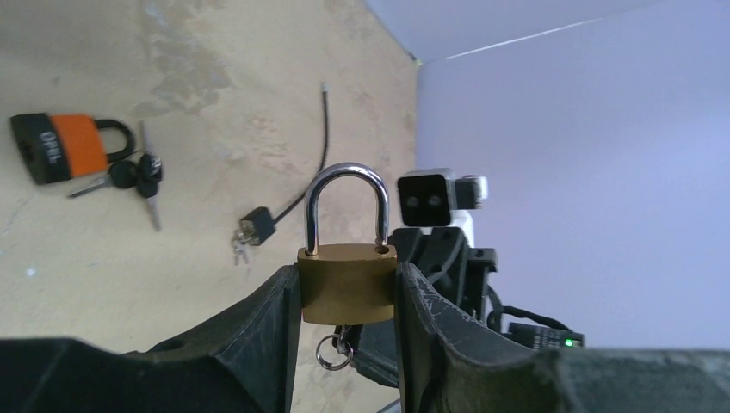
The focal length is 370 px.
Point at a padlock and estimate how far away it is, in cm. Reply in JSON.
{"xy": [345, 270], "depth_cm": 13.2}
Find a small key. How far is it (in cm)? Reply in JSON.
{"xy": [120, 178], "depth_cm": 29.3}
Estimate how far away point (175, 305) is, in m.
0.333
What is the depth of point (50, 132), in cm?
24.0
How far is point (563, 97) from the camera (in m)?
0.721
